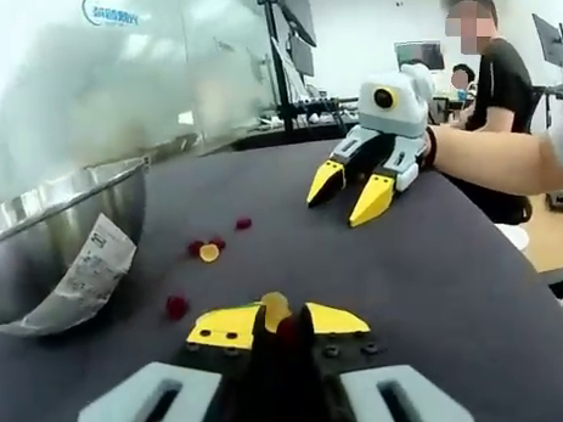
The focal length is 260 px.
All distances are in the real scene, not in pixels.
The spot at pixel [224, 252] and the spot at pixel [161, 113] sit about 82.7 centimetres from each other.
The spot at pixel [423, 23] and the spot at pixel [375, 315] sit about 407.9 centimetres from each other.
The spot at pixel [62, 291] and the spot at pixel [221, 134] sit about 132.7 centimetres from each other.
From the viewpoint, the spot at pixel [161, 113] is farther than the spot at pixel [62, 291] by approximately 73.4 centimetres.
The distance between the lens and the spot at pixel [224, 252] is 21.0 centimetres.
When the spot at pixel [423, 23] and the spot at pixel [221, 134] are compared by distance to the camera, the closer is the spot at pixel [221, 134].
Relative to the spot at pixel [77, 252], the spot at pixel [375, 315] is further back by 2.7 centimetres.
